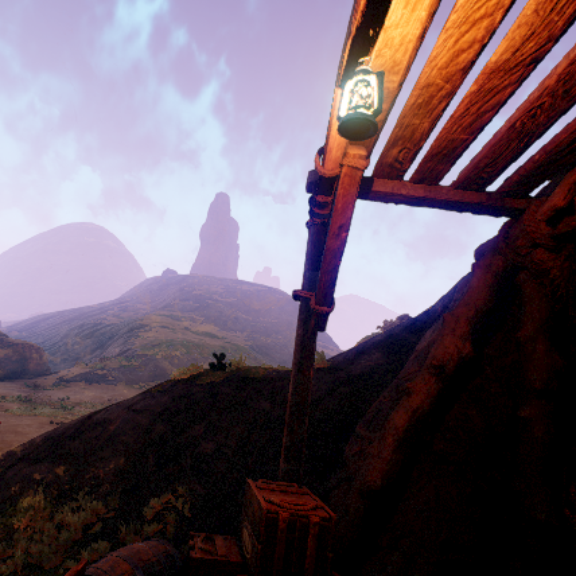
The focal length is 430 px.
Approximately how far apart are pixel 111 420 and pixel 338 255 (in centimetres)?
528

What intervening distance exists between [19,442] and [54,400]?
573 inches

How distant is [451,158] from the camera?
4.31m

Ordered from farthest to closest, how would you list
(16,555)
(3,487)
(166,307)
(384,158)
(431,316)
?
1. (166,307)
2. (431,316)
3. (3,487)
4. (16,555)
5. (384,158)

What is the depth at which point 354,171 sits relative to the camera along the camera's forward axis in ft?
13.2

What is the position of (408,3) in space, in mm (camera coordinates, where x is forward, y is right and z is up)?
(2727, 731, 1758)

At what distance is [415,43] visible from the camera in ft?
9.91

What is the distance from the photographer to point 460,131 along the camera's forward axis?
153 inches

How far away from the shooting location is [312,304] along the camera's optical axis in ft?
16.4

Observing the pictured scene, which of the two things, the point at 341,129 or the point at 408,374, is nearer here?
the point at 341,129

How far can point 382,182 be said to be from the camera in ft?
15.9

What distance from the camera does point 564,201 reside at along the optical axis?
158 inches

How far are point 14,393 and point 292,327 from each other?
183ft

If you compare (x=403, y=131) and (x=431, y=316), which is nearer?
(x=403, y=131)

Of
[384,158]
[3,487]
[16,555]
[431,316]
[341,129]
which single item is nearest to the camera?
[341,129]

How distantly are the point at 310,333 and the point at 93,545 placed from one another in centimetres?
379

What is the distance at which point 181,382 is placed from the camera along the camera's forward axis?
8526 millimetres

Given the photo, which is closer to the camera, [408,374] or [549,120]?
[549,120]

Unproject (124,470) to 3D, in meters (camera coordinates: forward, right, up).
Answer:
(6.32, -2.48, -2.75)

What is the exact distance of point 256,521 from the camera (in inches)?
151

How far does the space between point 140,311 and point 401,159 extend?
7508cm

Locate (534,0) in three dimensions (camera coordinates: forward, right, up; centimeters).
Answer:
(266, 143, 168)

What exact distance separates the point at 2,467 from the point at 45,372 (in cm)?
3254
